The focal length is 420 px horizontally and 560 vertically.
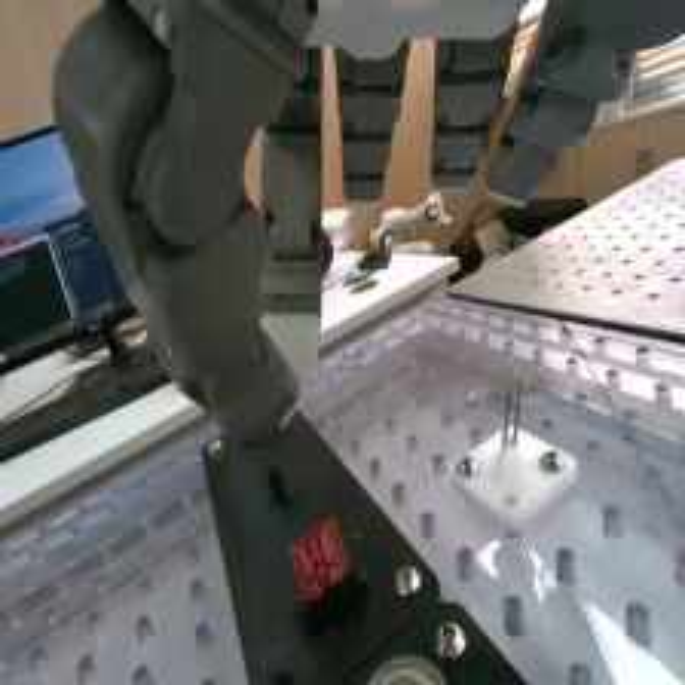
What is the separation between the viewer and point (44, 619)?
0.724ft

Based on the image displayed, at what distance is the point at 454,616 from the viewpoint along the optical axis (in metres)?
0.137

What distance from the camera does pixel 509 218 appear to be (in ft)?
8.294

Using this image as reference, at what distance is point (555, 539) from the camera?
6.17 inches

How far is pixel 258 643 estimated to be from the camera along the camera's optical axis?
152 mm

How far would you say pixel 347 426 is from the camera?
10.91 inches

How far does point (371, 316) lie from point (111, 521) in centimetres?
50.1

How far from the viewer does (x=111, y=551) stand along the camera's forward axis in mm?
250

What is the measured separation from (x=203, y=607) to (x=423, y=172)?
3128 mm

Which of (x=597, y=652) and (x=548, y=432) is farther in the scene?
(x=548, y=432)

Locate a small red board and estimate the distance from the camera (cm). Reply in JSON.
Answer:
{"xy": [322, 561], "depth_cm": 15.6}

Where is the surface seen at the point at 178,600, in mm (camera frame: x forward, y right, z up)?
(198, -80, -93)

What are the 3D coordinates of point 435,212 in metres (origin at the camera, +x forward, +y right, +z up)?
(2.809, 0.594, 0.651)

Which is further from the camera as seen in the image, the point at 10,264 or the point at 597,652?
the point at 10,264

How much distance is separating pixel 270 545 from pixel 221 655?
38 mm

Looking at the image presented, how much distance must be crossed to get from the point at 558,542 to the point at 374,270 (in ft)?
2.527

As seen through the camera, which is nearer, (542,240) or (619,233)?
(619,233)

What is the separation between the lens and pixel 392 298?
73.5 centimetres
